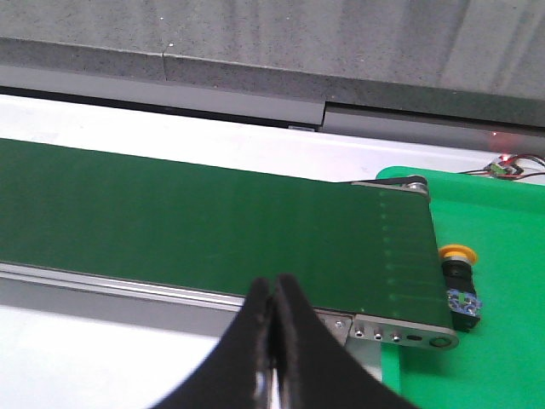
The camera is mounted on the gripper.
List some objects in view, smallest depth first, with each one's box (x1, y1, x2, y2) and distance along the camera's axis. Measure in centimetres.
dark green board: [0, 140, 451, 327], 37.1 cm
dark green board: [379, 167, 545, 409], 37.3 cm
orange ring: [439, 244, 478, 265], 42.1 cm

